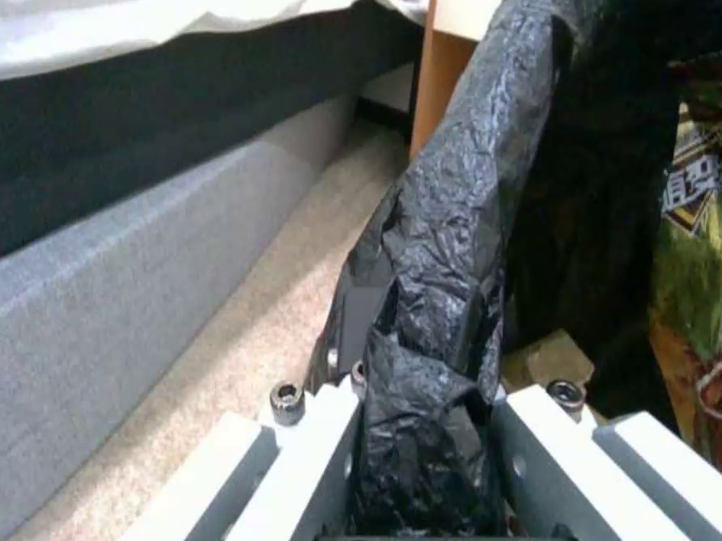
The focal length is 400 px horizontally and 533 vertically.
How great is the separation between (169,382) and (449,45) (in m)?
0.610

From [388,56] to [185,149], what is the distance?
18.50 inches

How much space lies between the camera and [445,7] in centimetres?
66.7

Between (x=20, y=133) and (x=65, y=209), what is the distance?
6.2 centimetres

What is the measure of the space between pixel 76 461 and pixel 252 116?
347 millimetres

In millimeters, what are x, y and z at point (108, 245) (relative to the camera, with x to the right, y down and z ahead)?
(-236, -18, 371)

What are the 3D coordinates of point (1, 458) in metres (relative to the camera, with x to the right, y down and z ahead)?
(-0.300, 0.118, 0.331)

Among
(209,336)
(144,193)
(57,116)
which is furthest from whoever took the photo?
(209,336)

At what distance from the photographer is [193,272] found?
1.621 ft

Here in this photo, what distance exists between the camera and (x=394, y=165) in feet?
3.205

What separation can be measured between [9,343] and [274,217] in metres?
0.403

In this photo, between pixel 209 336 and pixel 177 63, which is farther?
pixel 209 336

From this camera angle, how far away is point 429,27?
69.2 cm

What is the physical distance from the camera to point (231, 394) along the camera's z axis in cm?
48.6

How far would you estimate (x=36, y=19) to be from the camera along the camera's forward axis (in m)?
0.248

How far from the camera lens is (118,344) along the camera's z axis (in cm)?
40.9

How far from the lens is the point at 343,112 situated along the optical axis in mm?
930

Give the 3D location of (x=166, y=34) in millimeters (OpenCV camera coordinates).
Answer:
(-161, -147, 330)

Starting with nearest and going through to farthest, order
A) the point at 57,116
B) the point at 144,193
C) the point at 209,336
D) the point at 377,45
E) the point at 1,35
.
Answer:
the point at 1,35 < the point at 57,116 < the point at 144,193 < the point at 209,336 < the point at 377,45

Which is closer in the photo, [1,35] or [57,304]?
[1,35]

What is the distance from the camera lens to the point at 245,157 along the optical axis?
0.532 meters

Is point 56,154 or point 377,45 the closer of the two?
point 56,154

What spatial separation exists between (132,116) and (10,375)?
0.191 metres
